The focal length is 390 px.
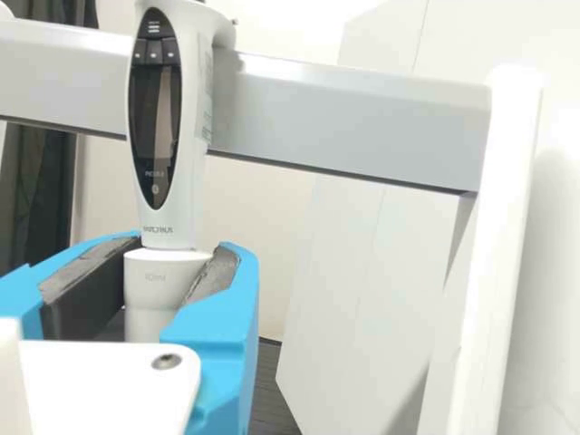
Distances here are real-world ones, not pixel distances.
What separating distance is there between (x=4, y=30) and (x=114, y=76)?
0.066 m

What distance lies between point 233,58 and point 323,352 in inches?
11.74

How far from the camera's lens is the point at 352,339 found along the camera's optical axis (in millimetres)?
344

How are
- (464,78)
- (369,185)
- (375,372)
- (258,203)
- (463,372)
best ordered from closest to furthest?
1. (463,372)
2. (464,78)
3. (375,372)
4. (369,185)
5. (258,203)

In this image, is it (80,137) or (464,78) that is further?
(80,137)

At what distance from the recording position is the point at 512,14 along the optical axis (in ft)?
0.766

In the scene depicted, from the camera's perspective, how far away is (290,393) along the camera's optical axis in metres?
0.449

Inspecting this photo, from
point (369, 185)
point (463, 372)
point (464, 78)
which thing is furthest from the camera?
point (369, 185)

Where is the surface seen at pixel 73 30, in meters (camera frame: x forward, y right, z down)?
(0.195, -0.107, -0.092)

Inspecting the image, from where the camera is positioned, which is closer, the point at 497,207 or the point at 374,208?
the point at 497,207

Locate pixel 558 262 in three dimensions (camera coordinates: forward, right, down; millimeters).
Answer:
(197, 130, 22)

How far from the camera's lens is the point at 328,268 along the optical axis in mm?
406

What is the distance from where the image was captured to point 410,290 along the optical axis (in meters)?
0.280

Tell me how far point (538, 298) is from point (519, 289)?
0.011 m

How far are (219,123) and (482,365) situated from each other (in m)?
0.156

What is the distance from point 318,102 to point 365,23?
10.26 inches

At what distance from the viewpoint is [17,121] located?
0.208 meters

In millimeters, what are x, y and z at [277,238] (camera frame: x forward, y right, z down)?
(908, -37, 50)

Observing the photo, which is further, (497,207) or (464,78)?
(464,78)

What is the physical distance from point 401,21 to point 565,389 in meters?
0.289

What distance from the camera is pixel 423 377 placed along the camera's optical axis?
25.9 cm

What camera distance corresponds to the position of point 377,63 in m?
0.363

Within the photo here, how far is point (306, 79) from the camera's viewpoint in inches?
7.17
